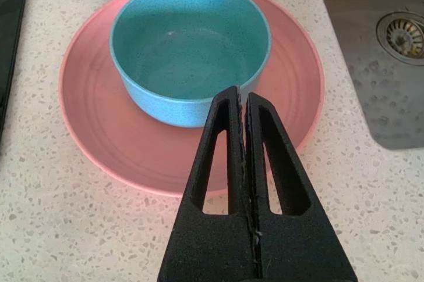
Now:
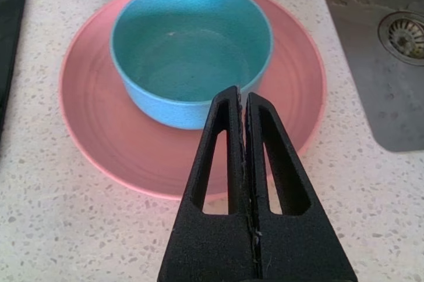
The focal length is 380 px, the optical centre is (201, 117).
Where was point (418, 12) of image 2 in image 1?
[416, 12]
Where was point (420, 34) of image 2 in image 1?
[418, 34]
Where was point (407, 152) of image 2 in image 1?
[405, 149]
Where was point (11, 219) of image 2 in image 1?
[11, 216]
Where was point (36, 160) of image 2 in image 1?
[36, 159]
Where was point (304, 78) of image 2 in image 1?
[302, 77]
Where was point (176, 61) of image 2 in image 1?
[175, 60]
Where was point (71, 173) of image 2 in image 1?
[71, 171]
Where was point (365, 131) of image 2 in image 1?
[362, 129]
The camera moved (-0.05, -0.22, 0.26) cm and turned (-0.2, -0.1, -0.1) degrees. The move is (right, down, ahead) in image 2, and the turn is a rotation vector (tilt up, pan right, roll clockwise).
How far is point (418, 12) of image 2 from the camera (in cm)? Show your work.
Same point in image 1: (416, 12)
Lens distortion: small
Without the rotation = (416, 12) rotated by (0.2, 0.1, 0.1) degrees = (417, 11)
Parallax in x = 417 - 418 = -1 px, too small to triangulate
Estimated depth ≈ 67.2 cm
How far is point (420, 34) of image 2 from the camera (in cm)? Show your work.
Same point in image 1: (418, 34)
Lens distortion: small
Without the rotation = (418, 34) rotated by (0.2, 0.1, 0.1) degrees = (419, 33)
Parallax in x = 419 - 420 = -1 px, too small to triangulate
Estimated depth ≈ 64.9 cm
